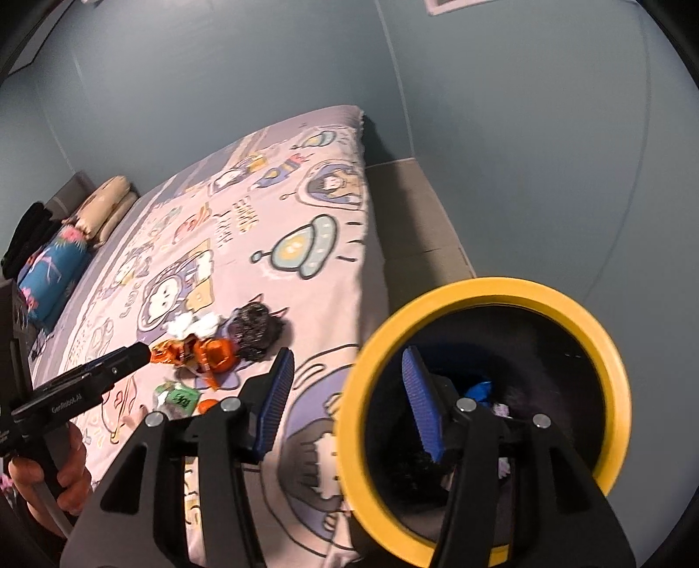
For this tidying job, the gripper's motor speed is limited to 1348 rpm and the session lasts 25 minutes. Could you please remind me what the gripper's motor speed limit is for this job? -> The gripper's motor speed limit is 1348 rpm.
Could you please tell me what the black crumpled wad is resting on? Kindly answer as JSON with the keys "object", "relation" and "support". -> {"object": "black crumpled wad", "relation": "on", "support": "bed"}
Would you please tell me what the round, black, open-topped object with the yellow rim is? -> It is a trash bin.
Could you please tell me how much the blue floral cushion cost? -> I'm sorry, but I can't tell the cushion's price from a photo.
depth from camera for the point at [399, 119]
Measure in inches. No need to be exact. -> ~55 inches.
